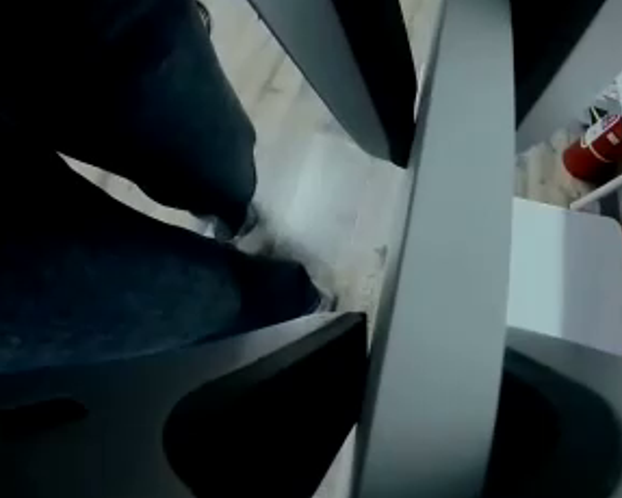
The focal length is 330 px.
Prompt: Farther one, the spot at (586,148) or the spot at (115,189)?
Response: the spot at (115,189)

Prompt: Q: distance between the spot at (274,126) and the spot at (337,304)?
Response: 0.542 m

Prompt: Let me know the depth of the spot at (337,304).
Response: 0.870 m

